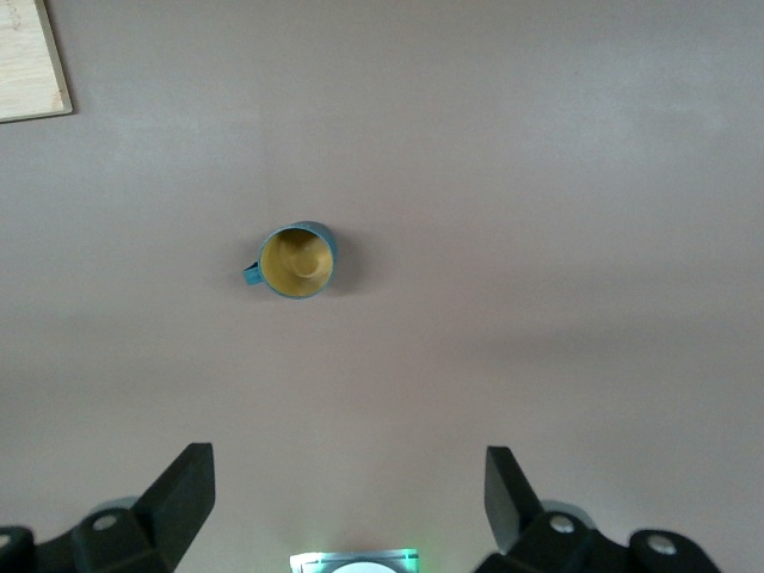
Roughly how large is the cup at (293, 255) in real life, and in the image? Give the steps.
Actual span ~ 9.3 cm
Edge pixels: (280, 295), (306, 220)
Apparent span = sqrt((306 - 280)**2 + (295 - 220)**2) = 79 px
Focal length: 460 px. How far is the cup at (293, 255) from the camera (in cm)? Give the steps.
Depth = focal length * actual span / apparent span = 460 * 9.3 / 79 = 54.2 cm
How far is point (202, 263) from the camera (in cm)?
59.3
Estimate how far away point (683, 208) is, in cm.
59.1
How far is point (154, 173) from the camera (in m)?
0.56
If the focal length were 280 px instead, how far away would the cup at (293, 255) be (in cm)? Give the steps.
Depth = focal length * actual span / apparent span = 280 * 9.3 / 79 = 33.0 cm
